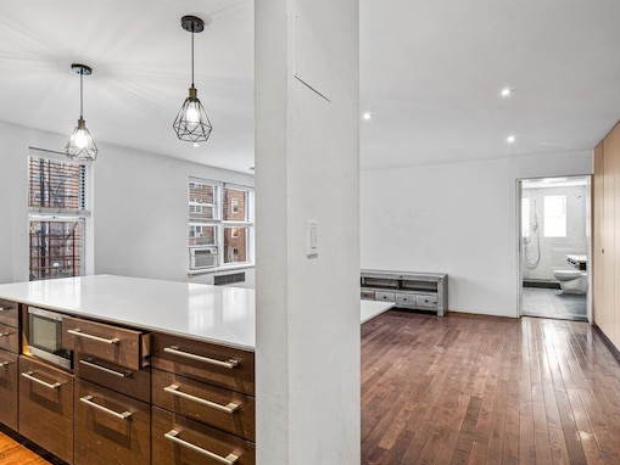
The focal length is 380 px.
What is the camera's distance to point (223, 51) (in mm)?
2447

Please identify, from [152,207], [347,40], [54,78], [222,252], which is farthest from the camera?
[222,252]

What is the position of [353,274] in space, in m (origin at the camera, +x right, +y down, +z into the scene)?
(0.19, 0.18, 1.61)

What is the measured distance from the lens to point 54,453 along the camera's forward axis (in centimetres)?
207

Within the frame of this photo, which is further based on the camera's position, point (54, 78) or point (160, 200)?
point (160, 200)

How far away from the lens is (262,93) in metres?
1.19

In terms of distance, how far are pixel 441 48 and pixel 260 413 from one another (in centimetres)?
229

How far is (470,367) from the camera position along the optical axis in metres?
3.60

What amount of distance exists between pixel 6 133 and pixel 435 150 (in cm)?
497

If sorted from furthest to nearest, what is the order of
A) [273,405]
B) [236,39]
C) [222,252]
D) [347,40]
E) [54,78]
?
[222,252] > [54,78] > [236,39] > [347,40] > [273,405]

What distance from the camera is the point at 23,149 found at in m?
4.10

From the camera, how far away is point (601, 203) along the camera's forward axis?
180 inches

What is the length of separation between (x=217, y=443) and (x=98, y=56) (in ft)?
8.00

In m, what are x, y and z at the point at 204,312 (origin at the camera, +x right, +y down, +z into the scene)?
(-0.54, 0.41, 1.93)

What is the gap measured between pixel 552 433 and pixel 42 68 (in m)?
4.21

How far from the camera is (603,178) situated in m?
4.48

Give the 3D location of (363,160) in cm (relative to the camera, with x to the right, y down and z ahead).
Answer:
(84, -112, 588)

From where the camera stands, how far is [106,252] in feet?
15.8

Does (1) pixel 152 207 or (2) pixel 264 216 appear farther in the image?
(1) pixel 152 207

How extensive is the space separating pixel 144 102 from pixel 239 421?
298cm

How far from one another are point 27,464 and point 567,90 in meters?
4.50

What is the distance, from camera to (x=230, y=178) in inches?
270

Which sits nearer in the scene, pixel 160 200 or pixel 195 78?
pixel 195 78
